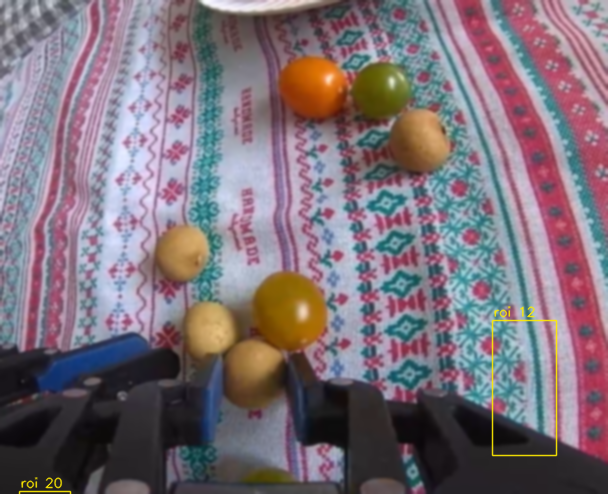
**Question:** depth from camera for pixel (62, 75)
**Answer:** 0.348 metres.

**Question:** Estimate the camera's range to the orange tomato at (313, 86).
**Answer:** 0.193 metres.

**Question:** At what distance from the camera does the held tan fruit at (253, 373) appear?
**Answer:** 0.134 metres.

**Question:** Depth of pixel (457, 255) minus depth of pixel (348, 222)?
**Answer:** -0.024 metres.

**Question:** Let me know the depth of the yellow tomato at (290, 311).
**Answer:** 0.159 metres.

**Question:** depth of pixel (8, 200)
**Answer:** 0.321 metres.

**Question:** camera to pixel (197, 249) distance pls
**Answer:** 0.196 metres.

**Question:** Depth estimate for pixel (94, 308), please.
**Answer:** 0.221 metres.

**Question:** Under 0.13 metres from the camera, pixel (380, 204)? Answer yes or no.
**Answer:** No.

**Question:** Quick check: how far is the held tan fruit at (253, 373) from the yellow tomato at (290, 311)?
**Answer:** 0.032 metres.

